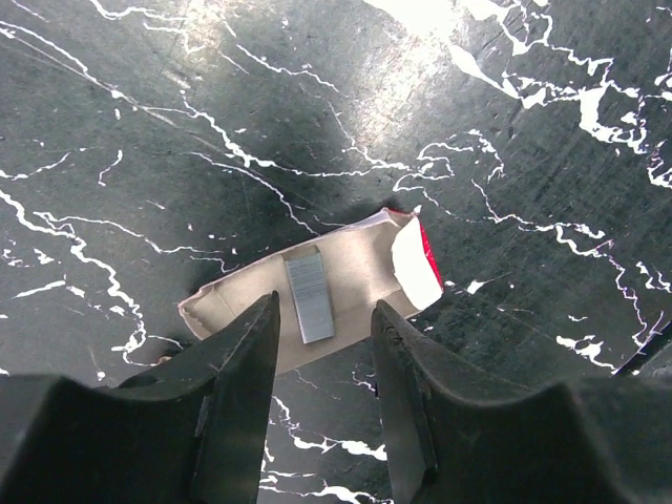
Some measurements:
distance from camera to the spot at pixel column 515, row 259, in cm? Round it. 16 cm.
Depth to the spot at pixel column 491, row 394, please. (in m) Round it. 0.06 m.
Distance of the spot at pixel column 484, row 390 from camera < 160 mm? Yes.
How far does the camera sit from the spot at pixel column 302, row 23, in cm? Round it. 12 cm.
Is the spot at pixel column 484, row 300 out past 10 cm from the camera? Yes.
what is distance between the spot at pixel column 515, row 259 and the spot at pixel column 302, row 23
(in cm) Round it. 11 cm.
